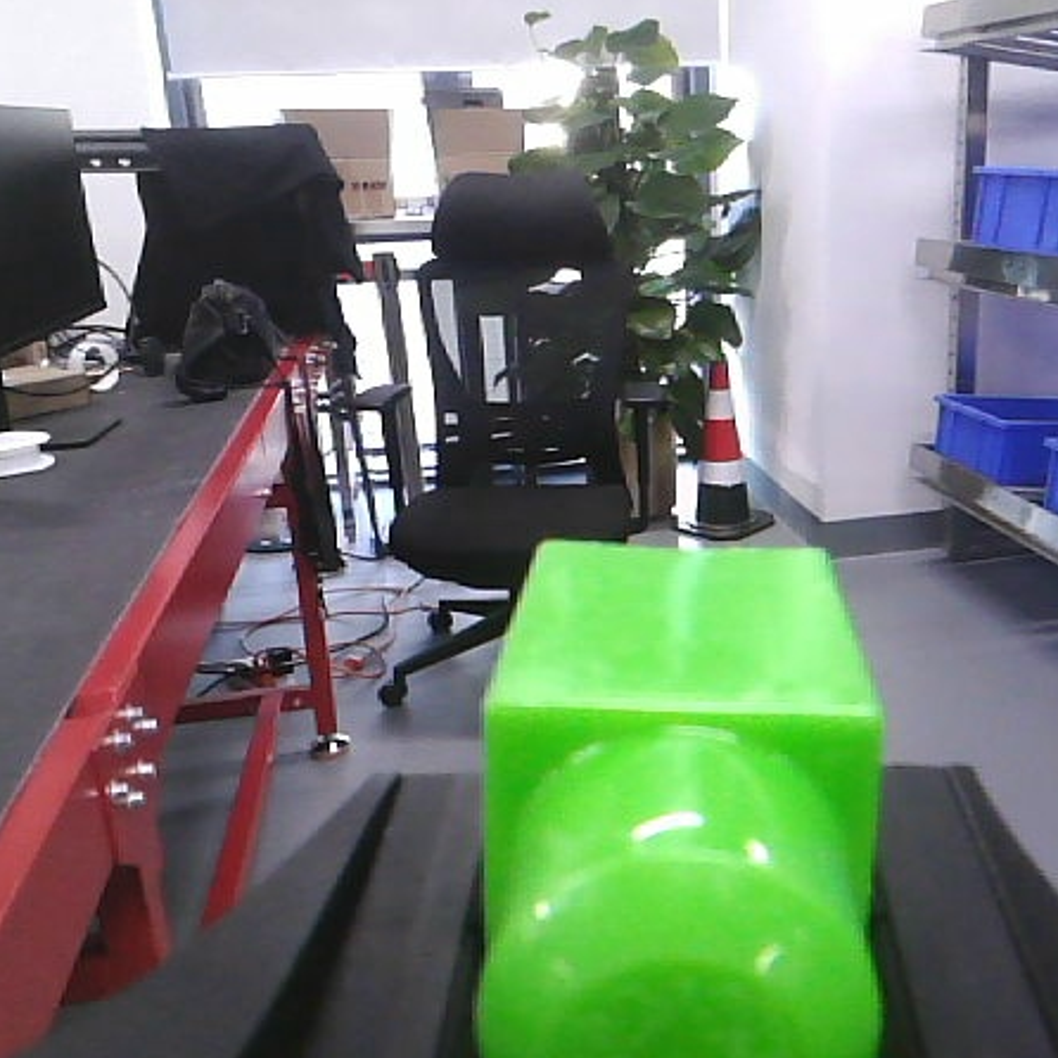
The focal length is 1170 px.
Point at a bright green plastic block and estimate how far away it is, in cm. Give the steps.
Location: (686, 719)
Edge pixels: (486, 837), (873, 841)
Span in the image = √((873 - 486)² + (841 - 837)²) = 387 px
Real span ≈ 2.9 cm
Distance = focal length · real span / span in the image = 1170 · 2.9 / 387 = 8.8 cm
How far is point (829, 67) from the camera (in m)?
2.803
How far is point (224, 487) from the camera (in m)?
1.461
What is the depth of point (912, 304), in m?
2.993
